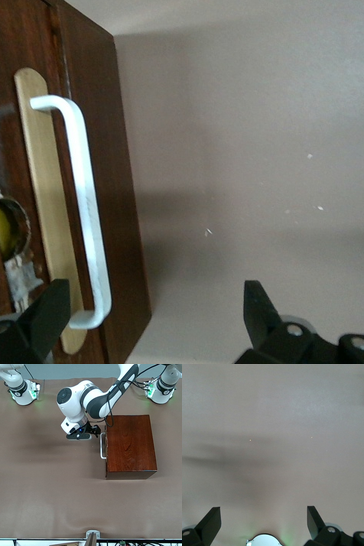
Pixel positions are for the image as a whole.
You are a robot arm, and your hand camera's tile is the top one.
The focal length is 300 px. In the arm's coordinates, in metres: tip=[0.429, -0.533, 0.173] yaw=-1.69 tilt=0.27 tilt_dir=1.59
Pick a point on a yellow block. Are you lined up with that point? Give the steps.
Yellow block: at (2, 226)
Where the gripper would land: (208, 217)
Error right in the picture ≈ -0.090 m
Error up in the picture ≈ 0.037 m (as if seen from straight overhead; perspective puts the point's pixel below the landing spot)
Picture right, in the arm's axes = (cos(yaw), sin(yaw)) = (cos(-1.69), sin(-1.69)) = (-0.119, -0.993)
Picture up, in the arm's axes = (-sin(yaw), cos(yaw)) = (0.993, -0.119)
Move = error right × picture right + error up × picture up = -0.090 × (-0.119, -0.993) + 0.037 × (0.993, -0.119) = (0.047, 0.085) m
New position = tip + move = (0.429, -0.533) + (0.047, 0.085) = (0.476, -0.448) m
Distance to move = √(0.047² + 0.085²) = 0.097 m
Lined up (within 0.02 m)? 0.097 ≥ 0.02, so no
